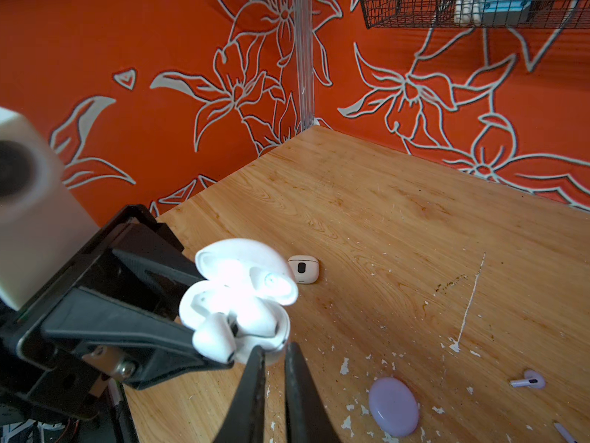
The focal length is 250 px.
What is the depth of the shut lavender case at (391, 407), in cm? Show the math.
Physical size ≈ 4.9 cm
Endpoints: (373, 418), (413, 395)
Size in the image = sqrt((413 - 373)^2 + (418 - 395)^2) = 46 px
Depth = focal length * physical size / size in the image = 250 * 4.9 / 46 = 26.6 cm
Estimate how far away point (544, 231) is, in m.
0.412
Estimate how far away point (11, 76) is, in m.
0.388
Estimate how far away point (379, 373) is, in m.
0.304
